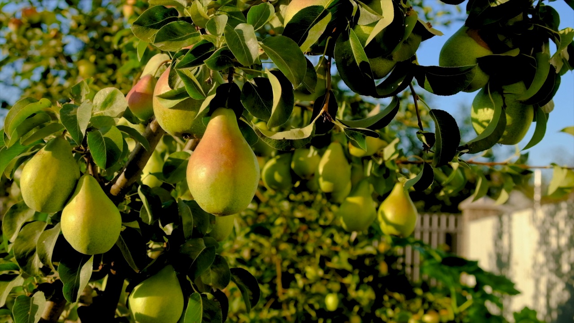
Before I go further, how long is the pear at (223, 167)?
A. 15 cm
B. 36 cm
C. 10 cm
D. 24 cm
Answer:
C. 10 cm
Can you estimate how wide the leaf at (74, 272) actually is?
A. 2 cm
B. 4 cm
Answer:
B. 4 cm
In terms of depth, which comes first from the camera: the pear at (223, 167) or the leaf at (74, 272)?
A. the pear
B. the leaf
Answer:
A. the pear
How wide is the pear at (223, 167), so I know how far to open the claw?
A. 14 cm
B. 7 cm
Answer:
B. 7 cm
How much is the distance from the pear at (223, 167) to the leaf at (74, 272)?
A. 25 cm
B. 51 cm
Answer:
A. 25 cm
